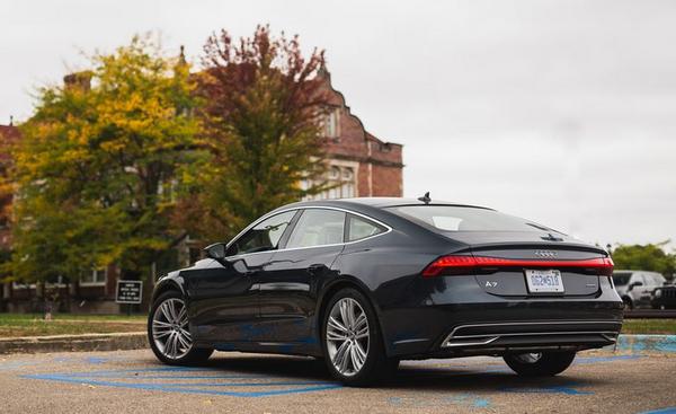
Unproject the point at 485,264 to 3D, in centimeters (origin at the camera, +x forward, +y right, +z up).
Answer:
(720, 104, -41)

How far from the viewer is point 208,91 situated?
104 ft

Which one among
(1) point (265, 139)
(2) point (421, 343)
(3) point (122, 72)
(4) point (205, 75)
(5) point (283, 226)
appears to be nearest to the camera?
(2) point (421, 343)

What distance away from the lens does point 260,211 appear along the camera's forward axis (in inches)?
1097

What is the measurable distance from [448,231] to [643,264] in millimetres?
75261

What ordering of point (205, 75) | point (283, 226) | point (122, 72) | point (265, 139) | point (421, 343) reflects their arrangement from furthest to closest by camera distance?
point (122, 72)
point (205, 75)
point (265, 139)
point (283, 226)
point (421, 343)

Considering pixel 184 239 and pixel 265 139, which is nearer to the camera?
pixel 265 139

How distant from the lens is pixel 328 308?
26.2ft

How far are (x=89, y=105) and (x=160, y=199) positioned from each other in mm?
4824

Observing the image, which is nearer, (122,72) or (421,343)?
(421,343)

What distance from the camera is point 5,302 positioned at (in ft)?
175

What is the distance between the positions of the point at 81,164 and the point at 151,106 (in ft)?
14.7

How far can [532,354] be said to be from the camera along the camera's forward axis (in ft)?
28.6

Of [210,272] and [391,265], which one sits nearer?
[391,265]

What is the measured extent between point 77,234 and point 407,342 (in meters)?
34.3

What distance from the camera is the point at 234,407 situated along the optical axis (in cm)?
642

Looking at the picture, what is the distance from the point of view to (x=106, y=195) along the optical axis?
42.5 metres

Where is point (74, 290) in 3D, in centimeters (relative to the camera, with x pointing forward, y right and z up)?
(4784, -1239, -393)

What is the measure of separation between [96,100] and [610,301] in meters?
36.2

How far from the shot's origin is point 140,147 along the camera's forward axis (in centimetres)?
4212

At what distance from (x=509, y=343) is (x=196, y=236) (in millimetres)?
24977

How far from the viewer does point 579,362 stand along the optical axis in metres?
10.0

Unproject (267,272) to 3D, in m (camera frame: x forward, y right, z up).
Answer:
(8.79, -0.61, -0.57)
